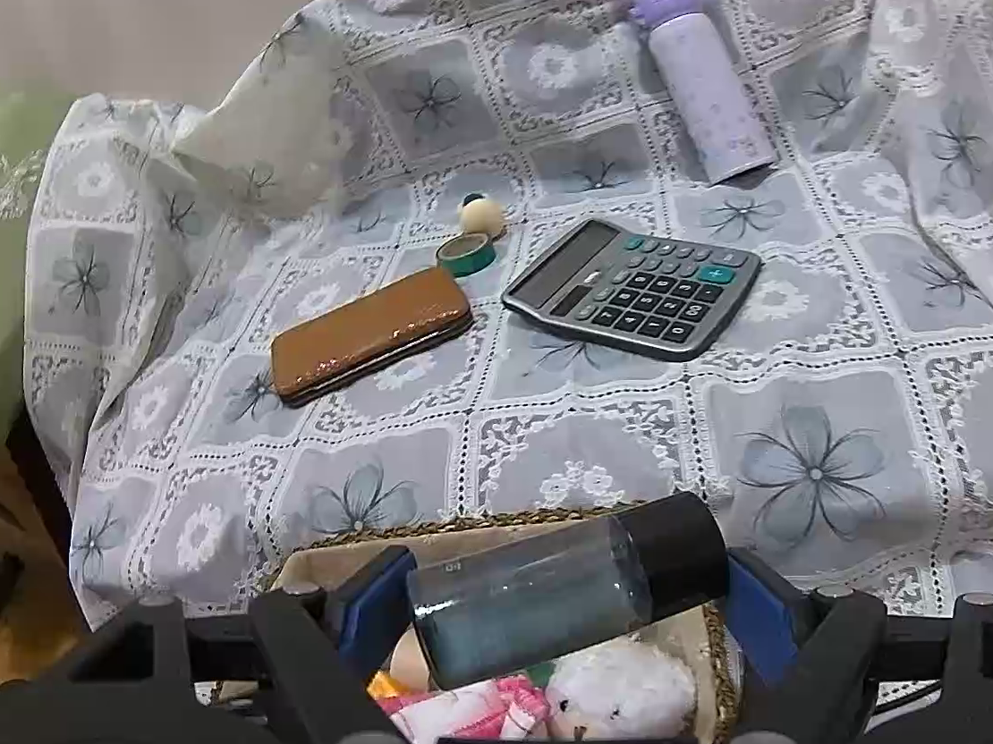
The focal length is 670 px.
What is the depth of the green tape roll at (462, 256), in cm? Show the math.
Real size ≈ 4.3 cm
Edge pixels: (442, 266), (490, 242)
Apparent size = √((490 − 442)² + (266 − 242)²) = 54 px
Depth = focal length × real size / apparent size = 670 × 4.3 / 54 = 53.4 cm
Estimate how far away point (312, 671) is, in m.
0.070
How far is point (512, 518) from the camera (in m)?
0.332
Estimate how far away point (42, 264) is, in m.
0.454
